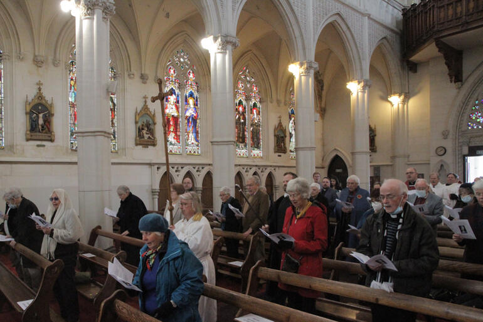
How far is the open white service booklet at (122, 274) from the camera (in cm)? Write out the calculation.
Edge pixels: (108, 261), (141, 292)
Actual size ≈ 34.0 cm
Size in the image = √((141 - 108)² + (292 - 261)²) = 45 px
Focal length ≈ 390 px
Depth = focal length × actual size / size in the image = 390 × 34.0 / 45 = 294.7 cm
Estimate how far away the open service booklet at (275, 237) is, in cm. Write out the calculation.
Edge pixels: (261, 232), (294, 239)
Actual size ≈ 29.1 cm
Size in the image = √((294 - 261)² + (239 - 232)²) = 34 px
Depth = focal length × actual size / size in the image = 390 × 29.1 / 34 = 333.8 cm
